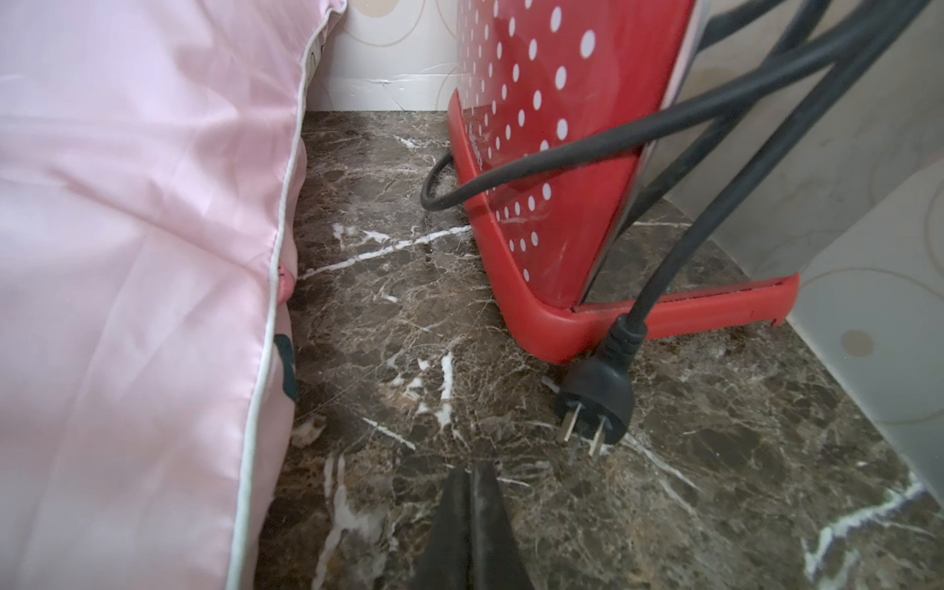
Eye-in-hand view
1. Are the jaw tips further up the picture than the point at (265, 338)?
Nope
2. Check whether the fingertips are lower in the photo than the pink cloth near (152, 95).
Yep
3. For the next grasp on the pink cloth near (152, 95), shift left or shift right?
Left
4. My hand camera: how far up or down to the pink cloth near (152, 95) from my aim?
9.6 cm up
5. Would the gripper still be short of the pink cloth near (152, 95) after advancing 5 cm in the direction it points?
Yep
